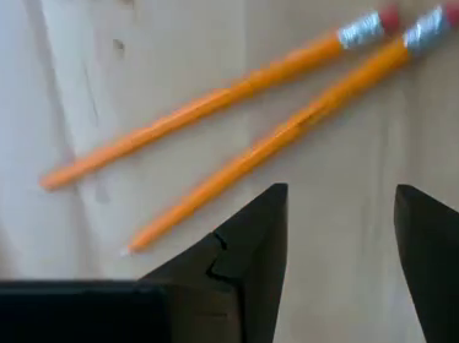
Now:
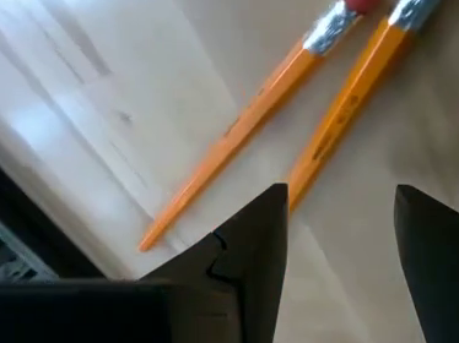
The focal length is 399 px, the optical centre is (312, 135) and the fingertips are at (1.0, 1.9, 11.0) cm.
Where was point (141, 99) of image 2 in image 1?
[153, 39]
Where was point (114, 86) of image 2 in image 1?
[131, 17]
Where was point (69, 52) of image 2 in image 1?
out of view
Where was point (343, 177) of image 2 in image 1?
[301, 153]
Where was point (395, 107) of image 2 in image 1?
[370, 106]
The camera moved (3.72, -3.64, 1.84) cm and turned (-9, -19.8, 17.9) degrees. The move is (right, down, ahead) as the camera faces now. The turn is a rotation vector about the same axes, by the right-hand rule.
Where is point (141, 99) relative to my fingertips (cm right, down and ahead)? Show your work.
In image 1: (153, 39)
Lens distortion: small
Without the rotation = (153, 39) rotated by (9, 19.8, -17.9) degrees = (264, 13)
Disparity in x = 264 - 141 = 123 px
Pixels from centre = 264 - 312 = -48 px
Depth = (focal length * move right - pixels from centre * move ahead) / disparity = (399 * 3.72 - (-48) * 1.84) / 123 = (1484.28 - (-88.32)) / 123 = 1572.6 / 123 = 12.8 cm
Right of the camera = (x - centre x) * depth / focal length = (141 - 312) * 12.8 / 399 = -5.5 cm
Down from the camera = (y - centre y) * depth / focal length = (99 - 135) * 12.8 / 399 = -1.2 cm
From the fingertips = (right, down, depth) - fingertips = (-5.5, -1.2, 12.8) - (1.0, 1.9, 11.0) = (-6.5, -3.1, 1.8) cm
Would closing now pinch that exact spot? no
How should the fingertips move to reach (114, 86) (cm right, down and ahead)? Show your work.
In image 1: (131, 17)
Lens distortion: small
Without the rotation = (131, 17) rotated by (9, 19.8, -17.9) degrees = (239, 1)
Disparity in x = 239 - 114 = 125 px
Pixels from centre = 239 - 312 = -73 px
Depth = (focal length * move right - pixels from centre * move ahead) / disparity = (399 * 3.72 - (-73) * 1.84) / 125 = (1484.28 - (-134.32)) / 125 = 1618.6 / 125 = 12.9 cm
Right of the camera = (x - centre x) * depth / focal length = (114 - 312) * 12.9 / 399 = -6.4 cm
Down from the camera = (y - centre y) * depth / focal length = (86 - 135) * 12.9 / 399 = -1.6 cm
From the fingertips = (right, down, depth) - fingertips = (-6.4, -1.6, 12.9) - (1.0, 1.9, 11.0) = (-7.4, -3.5, 1.9) cm
Would closing now pinch that exact spot? no
